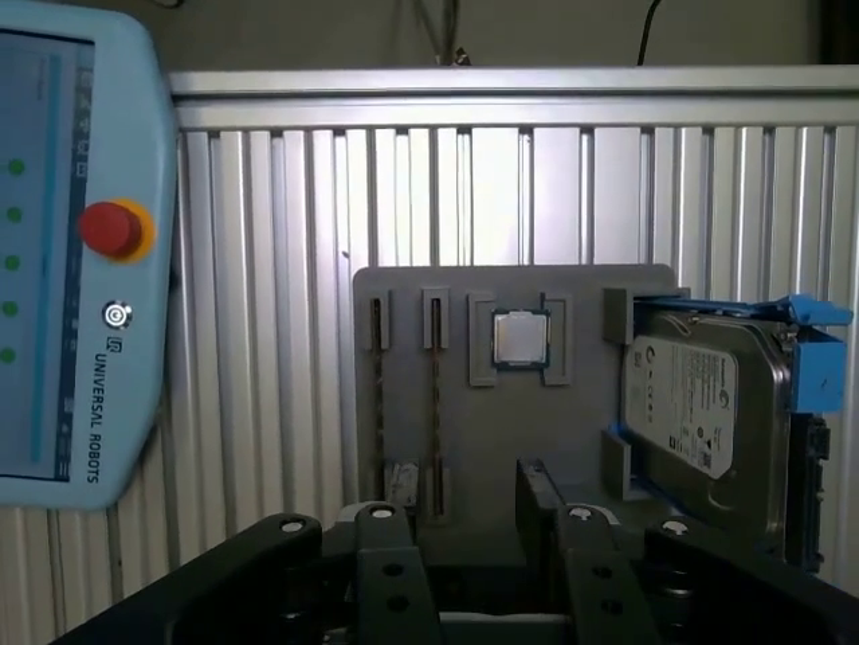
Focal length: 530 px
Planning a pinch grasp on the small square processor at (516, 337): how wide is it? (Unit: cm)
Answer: 3.4 cm
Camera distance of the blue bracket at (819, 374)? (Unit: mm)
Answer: 192 mm
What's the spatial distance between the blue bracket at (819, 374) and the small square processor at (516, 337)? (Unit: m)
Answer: 0.165 m
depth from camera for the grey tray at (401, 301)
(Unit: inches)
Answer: 13.2 in
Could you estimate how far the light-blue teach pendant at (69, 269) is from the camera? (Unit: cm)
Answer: 31.2 cm
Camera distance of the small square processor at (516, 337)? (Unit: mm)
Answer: 330 mm
